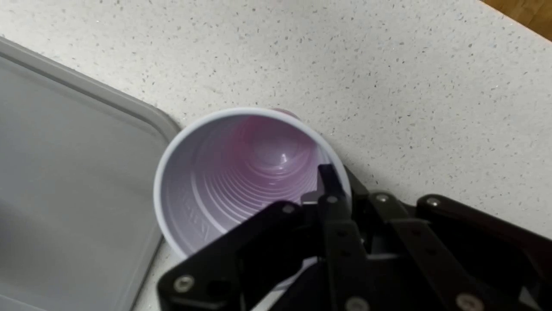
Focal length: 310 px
### What's the z-distance of the point at (403, 52) from the camera?
[a] 0.147 meters
[b] 0.081 meters
[c] 0.268 meters
[c]

### Measure how far the point at (37, 20) and the point at (448, 21) are from each other.
[a] 0.582 meters
[b] 0.341 meters
[b]

### Please report how much more distance separates the camera from the point at (448, 21) than from the point at (337, 272).
[a] 0.090 meters
[b] 0.721 meters
[c] 0.360 meters
[d] 0.180 meters
[d]

### What's the z-distance of the point at (469, 90) from the camera?
[a] 0.143 meters
[b] 0.278 meters
[b]

### How far back from the lens is the point at (26, 94)?
[a] 0.280 meters
[b] 0.128 meters
[c] 0.613 meters
[a]

### Tell me the distance from the viewpoint to the point at (469, 99).
[a] 0.446 meters
[b] 0.280 meters
[b]

